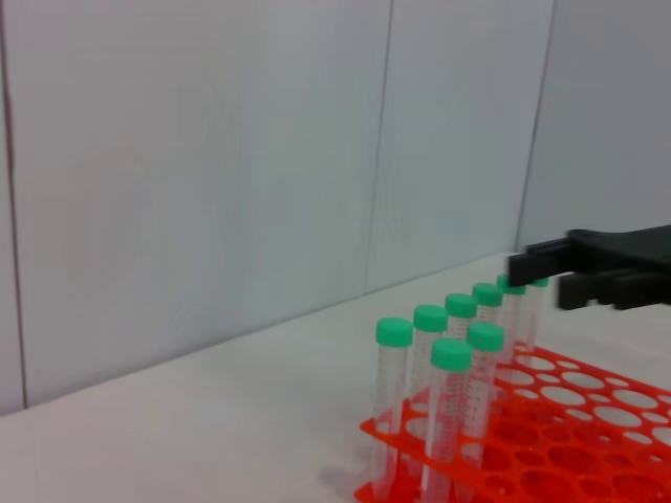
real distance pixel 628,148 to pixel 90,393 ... 0.74 meters
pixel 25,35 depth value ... 0.40 meters
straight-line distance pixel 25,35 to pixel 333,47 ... 0.28 meters
